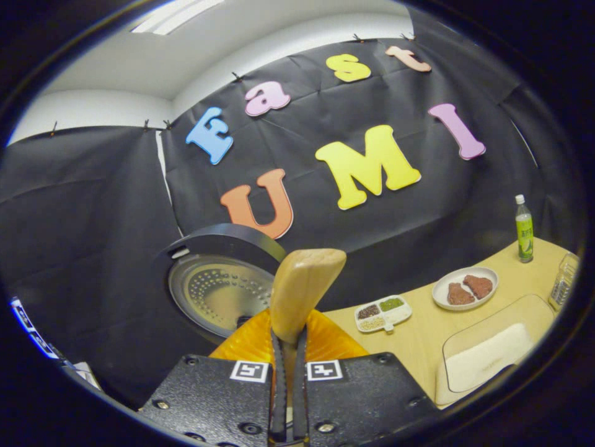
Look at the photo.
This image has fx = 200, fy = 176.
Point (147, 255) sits 74 cm from the camera.
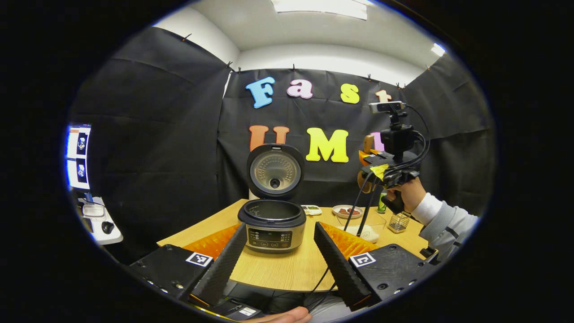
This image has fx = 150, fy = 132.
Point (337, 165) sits 113 cm from the camera.
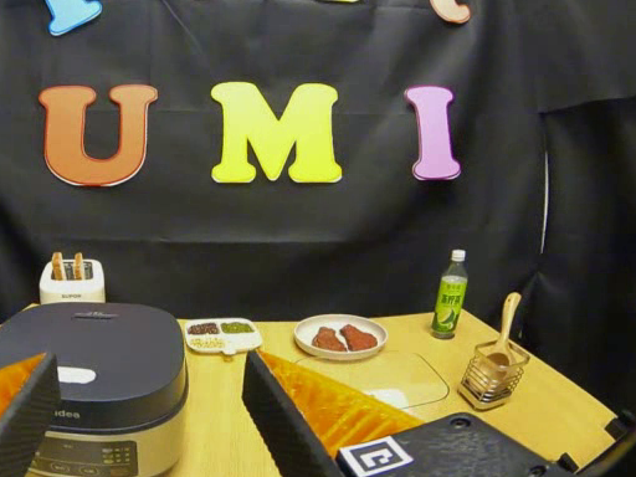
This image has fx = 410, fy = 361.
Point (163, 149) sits 96 cm from the camera.
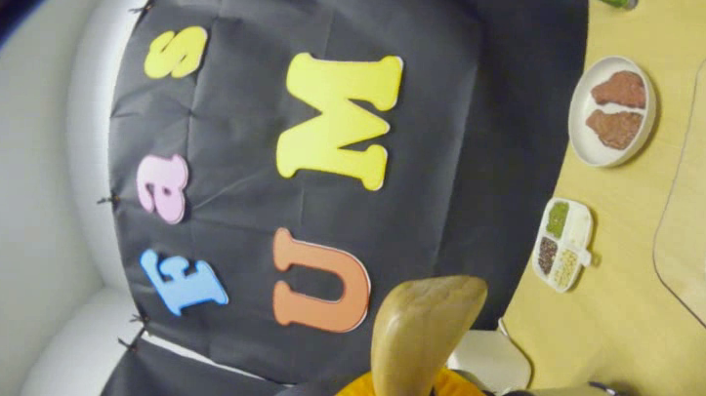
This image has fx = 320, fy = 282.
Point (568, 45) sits 59 cm from the camera.
